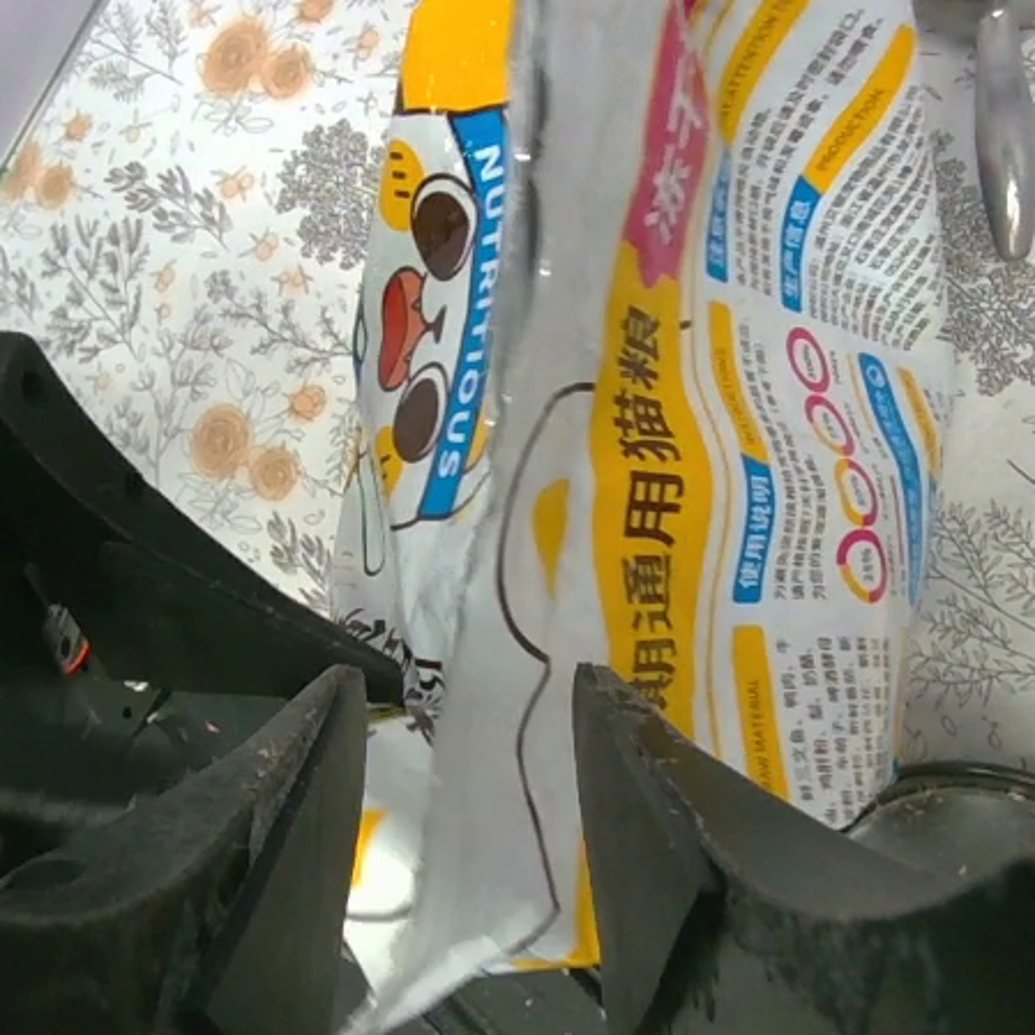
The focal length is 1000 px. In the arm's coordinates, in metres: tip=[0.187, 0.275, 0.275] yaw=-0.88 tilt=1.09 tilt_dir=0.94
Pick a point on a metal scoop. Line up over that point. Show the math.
Metal scoop: pixel (1010, 132)
Spot straight below the gripper: (775, 710)
Offset right in the image ≈ 0.098 m
Offset up in the image ≈ 0.192 m
Image right, in the arm's axes = (cos(yaw), sin(yaw)) = (cos(-0.88), sin(-0.88)) = (0.637, -0.771)
Image up, in the arm's axes = (-sin(yaw), cos(yaw)) = (0.771, 0.637)
Move = offset right · image right + offset up · image up = 0.098 · (0.637, -0.771) + 0.192 · (0.771, 0.637) = (0.210, 0.047) m
New position = tip + move = (0.187, 0.275) + (0.210, 0.047) = (0.397, 0.322) m
Length of the move = √(0.210² + 0.047²) = 0.215 m
Lined up before the move (within 0.02 m)? 0.215 ≥ 0.02, so no
